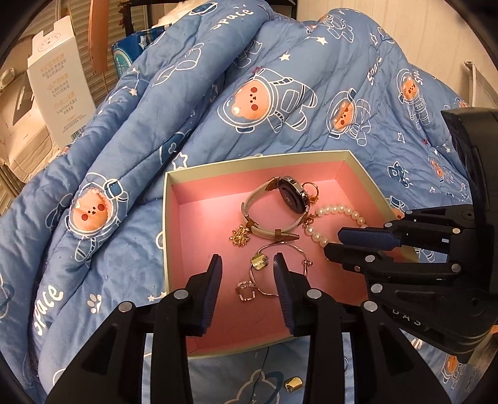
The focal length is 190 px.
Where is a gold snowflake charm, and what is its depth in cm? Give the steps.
Pixel: (239, 239)
Edges: (232, 242), (249, 229)
Size in pixels = sqrt((249 - 232)^2 + (242 - 229)^2) = 21 px
True size ≈ 2.0 cm
Depth = focal length * true size / size in pixels = 190 * 2.0 / 21 = 18.1 cm
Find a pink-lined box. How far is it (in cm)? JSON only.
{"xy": [203, 198], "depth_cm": 19.8}
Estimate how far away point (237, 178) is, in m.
0.187
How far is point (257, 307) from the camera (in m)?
0.142
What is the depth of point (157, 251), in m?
0.161
